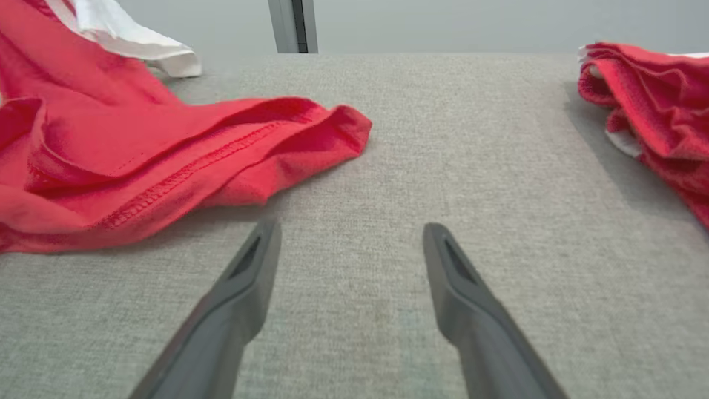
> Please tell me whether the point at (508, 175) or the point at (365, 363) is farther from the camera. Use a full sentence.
Between the point at (508, 175) and the point at (365, 363), the more distant from the lens is the point at (508, 175).
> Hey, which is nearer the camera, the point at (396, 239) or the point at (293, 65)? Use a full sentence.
From the camera's viewpoint, the closer of the point at (396, 239) and the point at (293, 65) is the point at (396, 239).
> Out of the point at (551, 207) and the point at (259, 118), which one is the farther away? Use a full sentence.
Looking at the point at (551, 207) and the point at (259, 118), the one further back is the point at (259, 118).
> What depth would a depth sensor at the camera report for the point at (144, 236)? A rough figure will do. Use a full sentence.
In this image, the depth of the point at (144, 236) is roughly 147 millimeters.
